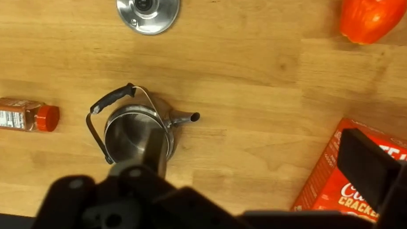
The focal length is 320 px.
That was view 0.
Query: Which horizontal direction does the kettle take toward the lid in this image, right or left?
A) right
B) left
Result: B) left
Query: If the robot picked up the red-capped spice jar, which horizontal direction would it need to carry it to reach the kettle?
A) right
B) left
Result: A) right
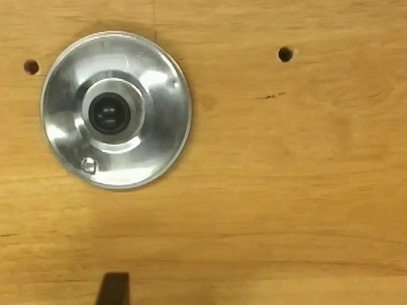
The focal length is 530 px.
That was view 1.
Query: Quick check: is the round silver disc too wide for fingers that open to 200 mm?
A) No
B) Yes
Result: A) No
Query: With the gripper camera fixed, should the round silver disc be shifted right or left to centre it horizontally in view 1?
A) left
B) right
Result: B) right
